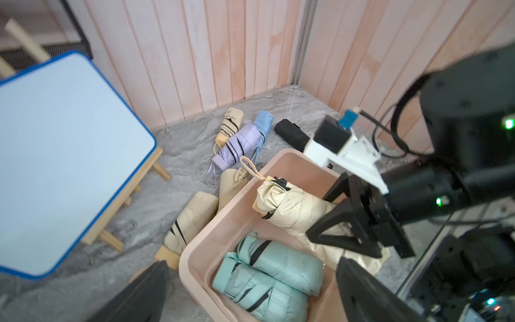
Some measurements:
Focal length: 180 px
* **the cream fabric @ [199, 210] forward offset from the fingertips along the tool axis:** 9.6 inches.
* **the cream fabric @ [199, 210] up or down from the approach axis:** Down.
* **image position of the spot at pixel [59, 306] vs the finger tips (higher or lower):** Lower.
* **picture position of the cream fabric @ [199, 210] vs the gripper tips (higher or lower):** Higher.
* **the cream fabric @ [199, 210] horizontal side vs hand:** Left.
